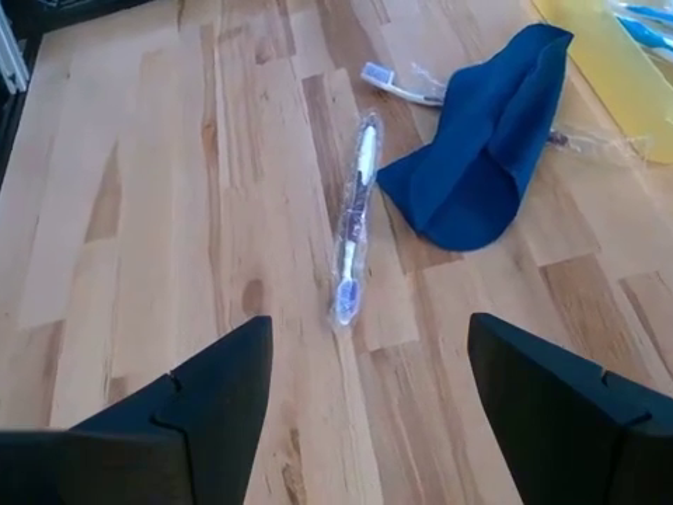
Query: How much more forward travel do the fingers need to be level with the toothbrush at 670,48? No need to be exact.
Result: about 27 centimeters
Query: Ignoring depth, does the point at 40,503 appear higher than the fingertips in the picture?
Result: no
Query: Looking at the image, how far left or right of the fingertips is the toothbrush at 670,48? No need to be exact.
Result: right 24 centimeters
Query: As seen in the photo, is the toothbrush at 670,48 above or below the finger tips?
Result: above
